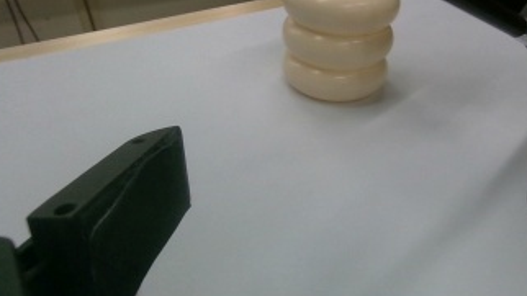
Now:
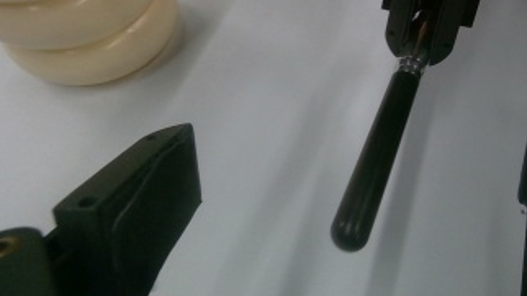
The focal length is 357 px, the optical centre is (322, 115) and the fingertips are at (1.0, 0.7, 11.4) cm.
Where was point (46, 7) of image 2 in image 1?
[324, 38]
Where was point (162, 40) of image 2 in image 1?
[370, 90]
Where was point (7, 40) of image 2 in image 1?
[290, 47]
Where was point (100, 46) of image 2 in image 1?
[334, 75]
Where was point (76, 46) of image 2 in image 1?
[324, 68]
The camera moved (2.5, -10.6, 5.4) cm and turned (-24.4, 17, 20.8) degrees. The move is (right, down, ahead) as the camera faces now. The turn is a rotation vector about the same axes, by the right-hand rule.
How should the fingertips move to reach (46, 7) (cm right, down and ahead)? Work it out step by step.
Match in image 1: (324, 38)
Lens distortion: small
Without the rotation = (324, 38) rotated by (24.4, -17, -20.8) degrees = (134, -130)
Shift in y = -130 − 7 = -137 px
Pixels from centre = -130 − 115 = -245 px
Depth = (focal length × move down − pixels from centre × move ahead) / shift = (357 × (-10.6) − (-245) × 5.4) / (-137) = (-3784.2 − (-1323)) / (-137) = -2461.2 / (-137) = 18.0 cm
Right of the camera ≈ -14.1 cm
Down from the camera ≈ -5.5 cm
Offset = (right, down, depth) − fingertips = (-14.1, -5.5, 18.0) − (1.0, 0.7, 11.4) = (-15.1, -6.2, 6.6) cm
If I closed now, would that point be between the fingertips? no
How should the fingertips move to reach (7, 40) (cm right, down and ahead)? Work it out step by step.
Match in image 1: (290, 47)
Lens distortion: small
Without the rotation = (290, 47) rotated by (24.4, -17, -20.8) degrees = (96, -105)
Shift in y = -105 − 40 = -145 px
Pixels from centre = -105 − 115 = -220 px
Depth = (focal length × move down − pixels from centre × move ahead) / shift = (357 × (-10.6) − (-220) × 5.4) / (-145) = (-3784.2 − (-1188)) / (-145) = -2596.2 / (-145) = 17.9 cm
Right of the camera ≈ -16.0 cm
Down from the camera ≈ -3.8 cm
Offset = (right, down, depth) − fingertips = (-16.0, -3.8, 17.9) − (1.0, 0.7, 11.4) = (-17.0, -4.5, 6.5) cm
If I closed now, would that point be between the fingertips? no
